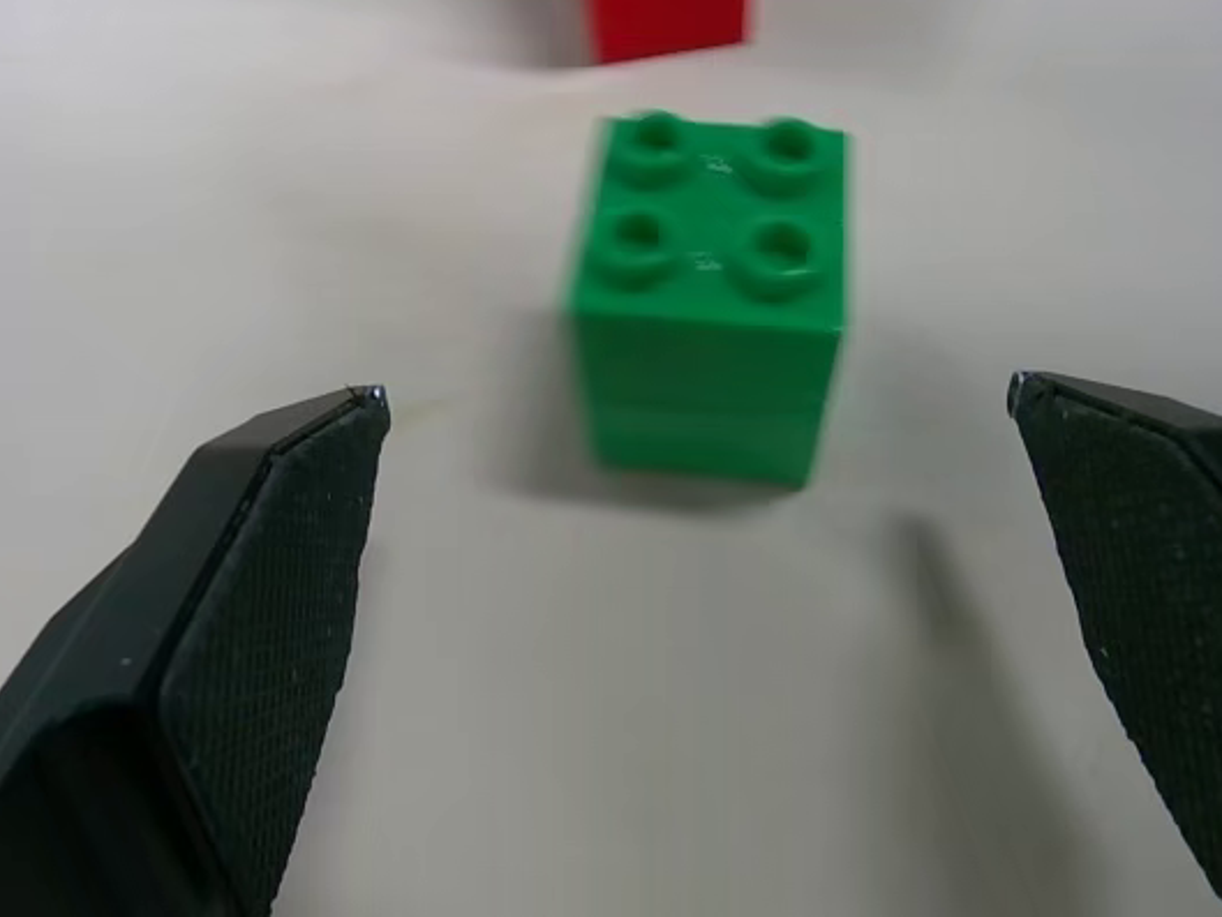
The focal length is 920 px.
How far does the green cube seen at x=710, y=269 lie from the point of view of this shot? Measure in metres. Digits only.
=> 0.106
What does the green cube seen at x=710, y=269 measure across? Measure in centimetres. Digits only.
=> 3.1
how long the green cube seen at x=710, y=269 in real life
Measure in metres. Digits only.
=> 0.045
